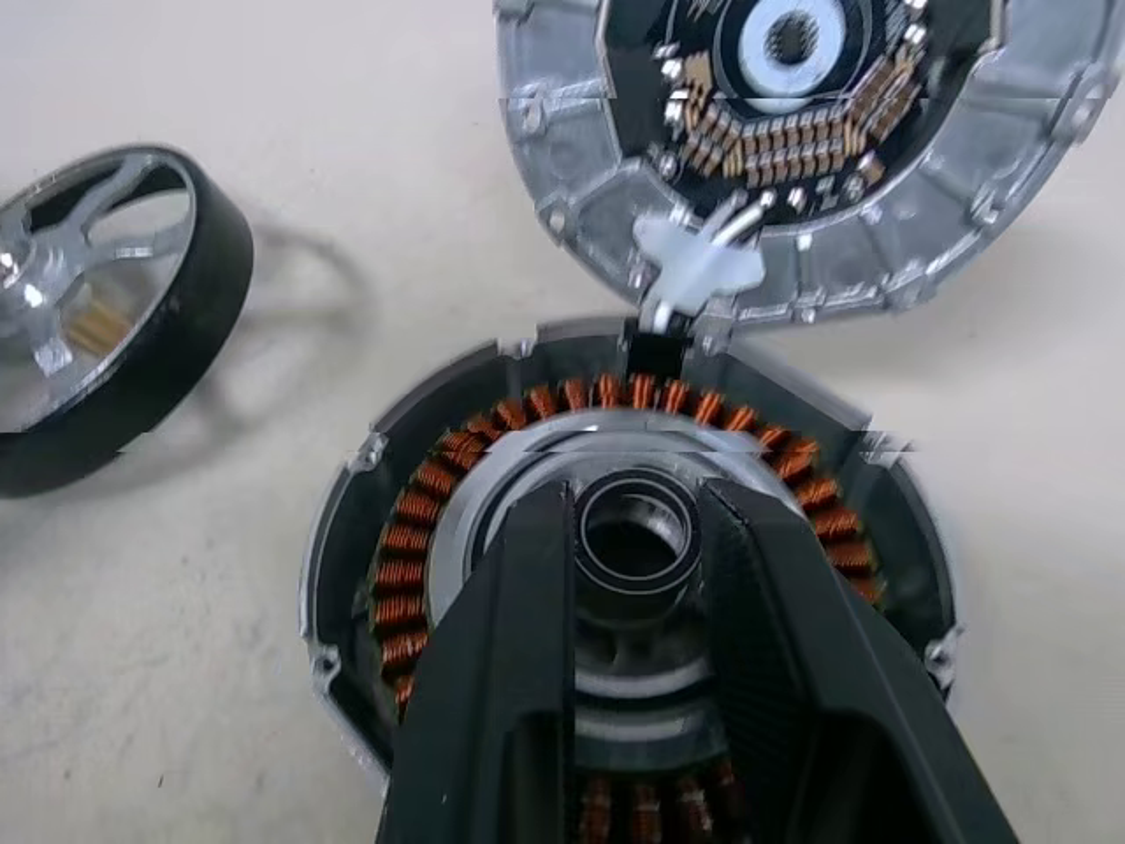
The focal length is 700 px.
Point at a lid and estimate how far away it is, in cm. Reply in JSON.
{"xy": [747, 162], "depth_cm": 11.5}
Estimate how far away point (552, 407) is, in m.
0.122
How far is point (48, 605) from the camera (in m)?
0.132
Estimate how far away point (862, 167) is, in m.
0.112
